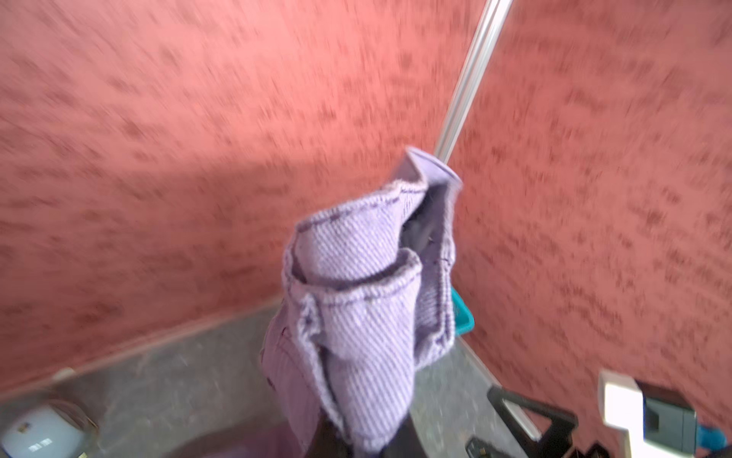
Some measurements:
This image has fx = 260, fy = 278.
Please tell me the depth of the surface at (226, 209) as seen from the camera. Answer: Roughly 48.4 cm from the viewpoint.
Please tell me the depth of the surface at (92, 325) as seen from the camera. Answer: Roughly 47.9 cm from the viewpoint.
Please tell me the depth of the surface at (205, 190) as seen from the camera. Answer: Roughly 44.2 cm from the viewpoint.
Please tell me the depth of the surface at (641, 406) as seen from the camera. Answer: Roughly 18.2 cm from the viewpoint.
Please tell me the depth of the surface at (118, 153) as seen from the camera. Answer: Roughly 35.1 cm from the viewpoint.
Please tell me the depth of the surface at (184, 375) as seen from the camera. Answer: Roughly 52.2 cm from the viewpoint.
